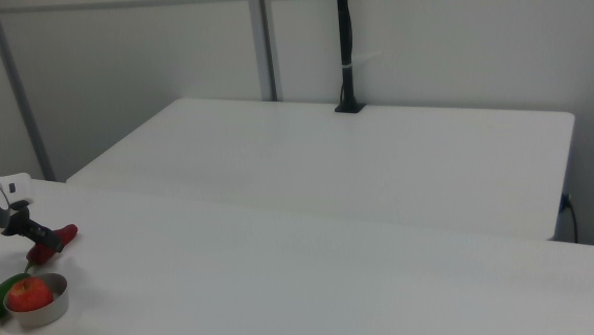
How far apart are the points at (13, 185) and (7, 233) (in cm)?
11.2
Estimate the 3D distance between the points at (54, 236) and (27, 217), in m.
0.07
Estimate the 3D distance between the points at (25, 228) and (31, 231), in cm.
1.6
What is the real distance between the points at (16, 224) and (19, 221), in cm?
0.9
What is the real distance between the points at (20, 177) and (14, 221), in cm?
9.0
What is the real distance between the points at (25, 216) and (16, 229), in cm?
3.2
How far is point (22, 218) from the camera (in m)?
1.25
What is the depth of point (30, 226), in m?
1.28
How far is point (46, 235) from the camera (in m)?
1.28
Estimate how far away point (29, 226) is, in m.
1.28
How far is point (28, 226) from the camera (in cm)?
127.4
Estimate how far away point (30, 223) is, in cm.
127.7
